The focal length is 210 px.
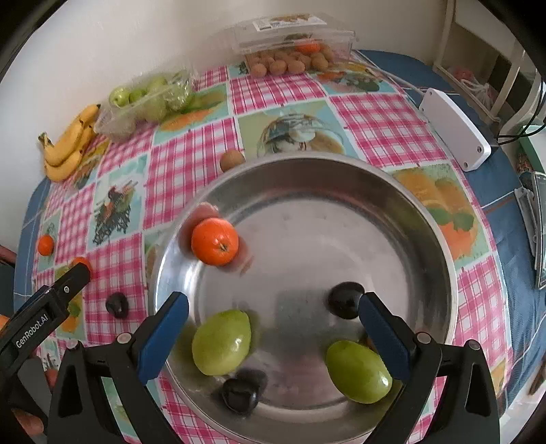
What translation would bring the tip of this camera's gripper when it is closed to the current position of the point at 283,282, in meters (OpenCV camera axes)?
(0.008, 0.001, 0.034)

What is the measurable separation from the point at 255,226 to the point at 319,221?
0.06m

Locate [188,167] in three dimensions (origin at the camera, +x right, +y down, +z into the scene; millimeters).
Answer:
(-96, -77, 217)

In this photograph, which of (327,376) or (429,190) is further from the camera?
(429,190)

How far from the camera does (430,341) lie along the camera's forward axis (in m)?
0.06

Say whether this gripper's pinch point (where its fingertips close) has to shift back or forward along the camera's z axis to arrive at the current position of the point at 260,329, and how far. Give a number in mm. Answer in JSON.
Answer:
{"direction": "forward", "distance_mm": 24}

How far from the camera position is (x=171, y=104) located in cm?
23.6

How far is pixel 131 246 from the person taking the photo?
19.5cm

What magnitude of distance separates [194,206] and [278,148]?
10.9 cm

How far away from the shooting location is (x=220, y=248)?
151mm

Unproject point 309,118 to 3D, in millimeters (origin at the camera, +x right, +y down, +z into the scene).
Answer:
(44, -136, 216)

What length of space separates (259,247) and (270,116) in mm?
162

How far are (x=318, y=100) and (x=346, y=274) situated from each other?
0.21m

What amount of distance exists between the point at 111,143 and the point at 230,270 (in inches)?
13.95

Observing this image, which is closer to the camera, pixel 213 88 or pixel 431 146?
pixel 431 146

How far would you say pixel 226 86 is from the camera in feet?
0.90

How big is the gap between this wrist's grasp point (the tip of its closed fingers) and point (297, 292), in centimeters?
3.6

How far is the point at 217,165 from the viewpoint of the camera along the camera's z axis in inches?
8.32

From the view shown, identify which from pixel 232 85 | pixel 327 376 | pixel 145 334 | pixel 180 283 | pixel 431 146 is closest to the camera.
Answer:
pixel 145 334

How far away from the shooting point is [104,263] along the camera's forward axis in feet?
0.64

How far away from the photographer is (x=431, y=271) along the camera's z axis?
128 mm

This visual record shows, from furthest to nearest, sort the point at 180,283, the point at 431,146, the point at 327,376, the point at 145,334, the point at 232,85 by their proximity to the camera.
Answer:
the point at 232,85 > the point at 431,146 > the point at 180,283 > the point at 327,376 > the point at 145,334

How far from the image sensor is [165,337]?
0.254 feet

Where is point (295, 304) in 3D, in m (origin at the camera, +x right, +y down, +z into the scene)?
(0.018, 0.054, 0.156)

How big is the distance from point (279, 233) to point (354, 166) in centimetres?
8.4

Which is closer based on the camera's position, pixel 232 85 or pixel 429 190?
pixel 429 190

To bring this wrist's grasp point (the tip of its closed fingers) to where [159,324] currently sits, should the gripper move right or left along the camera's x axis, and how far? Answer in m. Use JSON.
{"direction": "left", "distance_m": 0.050}
